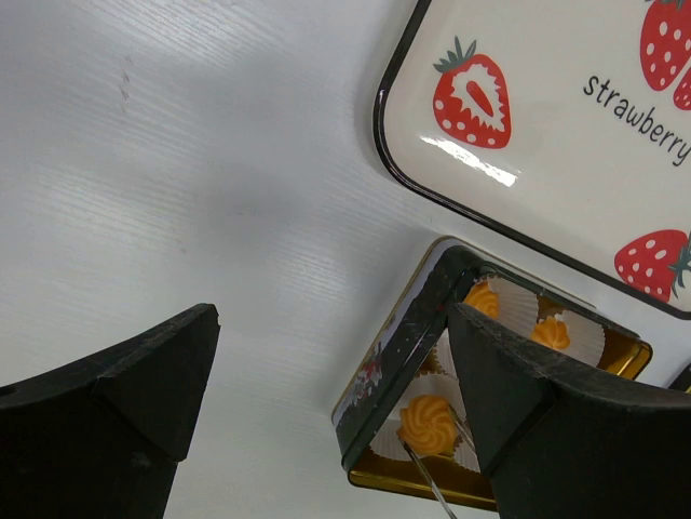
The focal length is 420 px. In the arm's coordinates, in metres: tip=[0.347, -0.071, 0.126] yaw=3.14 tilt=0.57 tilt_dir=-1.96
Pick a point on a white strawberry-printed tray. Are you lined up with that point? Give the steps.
White strawberry-printed tray: pixel (536, 116)
Going straight down, the gripper lands at: (294, 227)
Gap right in the image ≈ 0.150 m
Gap up in the image ≈ 0.061 m
Image right, in the arm's axes = (cos(yaw), sin(yaw)) = (cos(3.14), sin(3.14)) = (-1.000, 0.002)
Image up, in the arm's axes = (-sin(yaw), cos(yaw)) = (-0.002, -1.000)
Move = gap right × image right + gap up × image up = 0.150 × (-1.000, 0.002) + 0.061 × (-0.002, -1.000) = (-0.150, -0.061) m
Target = tip + move = (0.347, -0.071) + (-0.150, -0.061) = (0.197, -0.132) m
Distance to move = √((-0.150)² + (-0.061)²) = 0.162 m
Lined up (within 0.02 m)? 0.162 ≥ 0.02, so no
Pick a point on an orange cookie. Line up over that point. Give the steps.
Orange cookie: pixel (428, 429)
Going straight down, the gripper lands at: (294, 227)
Gap right in the image ≈ 0.083 m
Gap up in the image ≈ -0.147 m
Image right, in the arm's axes = (cos(yaw), sin(yaw)) = (cos(3.14), sin(3.14)) = (-1.000, 0.002)
Image up, in the arm's axes = (-sin(yaw), cos(yaw)) = (-0.002, -1.000)
Move = gap right × image right + gap up × image up = 0.083 × (-1.000, 0.002) + (-0.147) × (-0.002, -1.000) = (-0.083, 0.147) m
Target = tip + move = (0.347, -0.071) + (-0.083, 0.147) = (0.264, 0.076) m
Distance to move = √((-0.083)² + 0.147²) = 0.169 m
Lined up before the move (within 0.02 m)? 0.169 ≥ 0.02, so no
